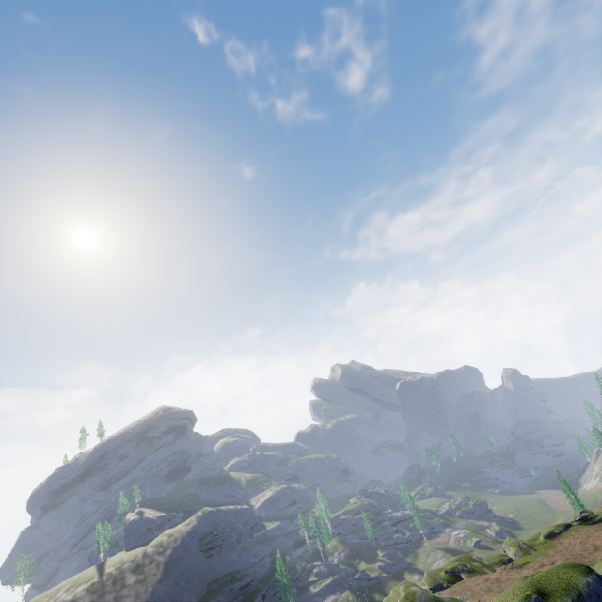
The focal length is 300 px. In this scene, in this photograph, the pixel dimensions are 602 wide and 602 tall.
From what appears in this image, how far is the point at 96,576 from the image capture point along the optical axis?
7788cm

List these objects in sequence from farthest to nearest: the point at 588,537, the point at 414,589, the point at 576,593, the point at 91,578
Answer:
the point at 91,578 → the point at 588,537 → the point at 414,589 → the point at 576,593

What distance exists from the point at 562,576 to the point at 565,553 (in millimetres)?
32079

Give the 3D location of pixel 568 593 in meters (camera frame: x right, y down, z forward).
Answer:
(22.14, 24.17, 24.91)

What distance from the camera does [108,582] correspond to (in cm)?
7581

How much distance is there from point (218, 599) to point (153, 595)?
1586cm

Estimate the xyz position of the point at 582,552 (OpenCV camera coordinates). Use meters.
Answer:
(43.11, 38.51, 46.06)

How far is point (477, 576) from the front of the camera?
45406 millimetres

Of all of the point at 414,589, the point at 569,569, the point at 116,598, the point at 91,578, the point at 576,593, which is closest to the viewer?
the point at 576,593

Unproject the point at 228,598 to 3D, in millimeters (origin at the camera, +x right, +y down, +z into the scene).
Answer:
(-18679, 76281, 77125)

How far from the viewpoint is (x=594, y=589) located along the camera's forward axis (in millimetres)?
24469

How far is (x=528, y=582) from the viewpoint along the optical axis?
2678cm

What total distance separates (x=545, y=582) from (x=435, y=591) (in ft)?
90.7

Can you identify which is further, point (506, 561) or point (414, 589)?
point (506, 561)

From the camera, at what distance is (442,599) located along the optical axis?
101ft

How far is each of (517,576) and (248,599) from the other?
219 ft

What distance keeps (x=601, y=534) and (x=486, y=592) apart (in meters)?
24.5

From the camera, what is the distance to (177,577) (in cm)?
7962

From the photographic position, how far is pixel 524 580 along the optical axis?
2728 centimetres

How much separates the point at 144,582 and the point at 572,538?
94.1 metres

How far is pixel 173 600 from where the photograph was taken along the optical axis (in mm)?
74938

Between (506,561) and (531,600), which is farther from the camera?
(506,561)
